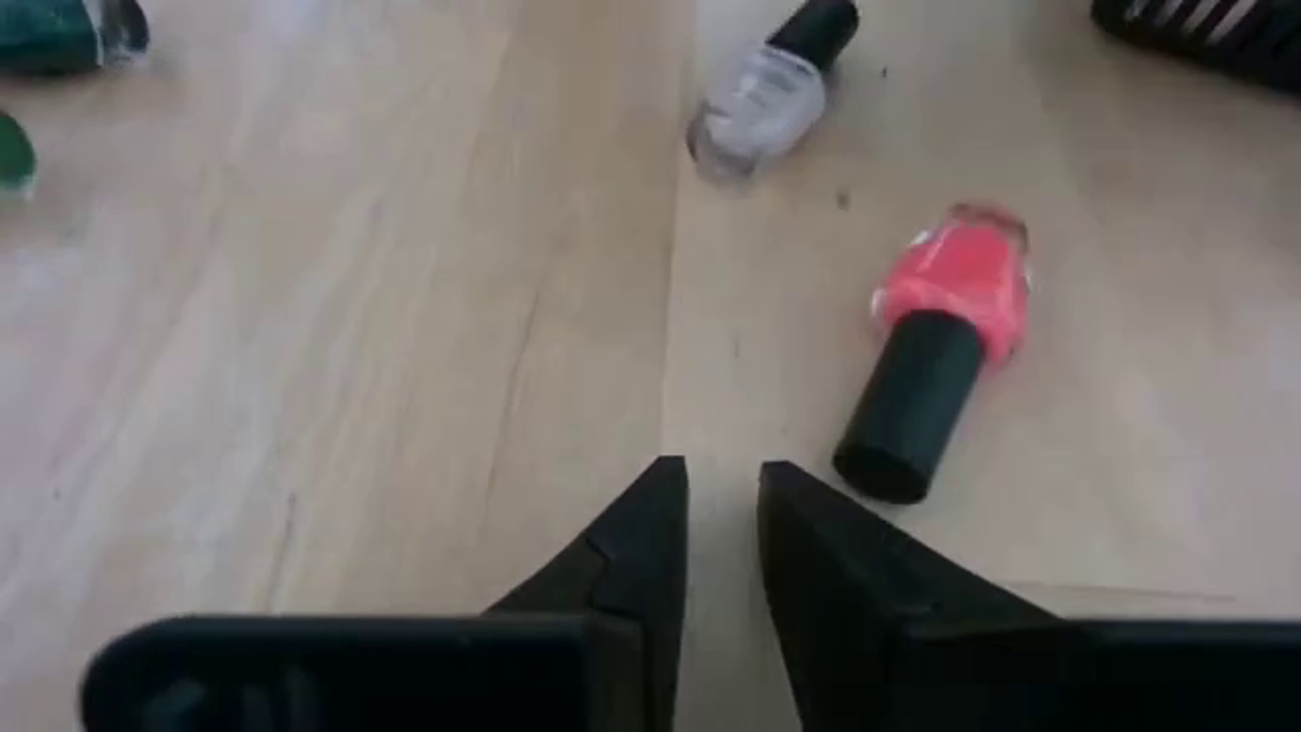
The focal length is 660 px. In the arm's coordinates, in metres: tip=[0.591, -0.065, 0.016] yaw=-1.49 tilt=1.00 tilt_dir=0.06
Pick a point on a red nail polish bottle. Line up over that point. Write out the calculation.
Red nail polish bottle: pixel (946, 306)
Spot straight below the gripper: (719, 482)
Offset right in the picture ≈ 0.040 m
Offset up in the picture ≈ 0.028 m
Picture right, in the arm's axes = (cos(yaw), sin(yaw)) = (cos(-1.49), sin(-1.49)) = (0.081, -0.997)
Picture up, in the arm's axes = (-sin(yaw), cos(yaw)) = (0.997, 0.081)
Move = offset right × picture right + offset up × picture up = 0.040 × (0.081, -0.997) + 0.028 × (0.997, 0.081) = (0.031, -0.038) m
Target = tip + move = (0.591, -0.065) + (0.031, -0.038) = (0.622, -0.103) m
Length of the move = √(0.031² + (-0.038)²) = 0.049 m
Lined up before moving (within 0.02 m)? 0.049 ≥ 0.02, so no
